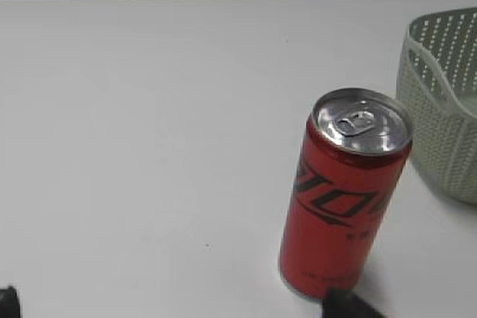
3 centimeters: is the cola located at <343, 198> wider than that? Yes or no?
yes

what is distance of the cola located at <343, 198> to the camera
33.1 centimeters

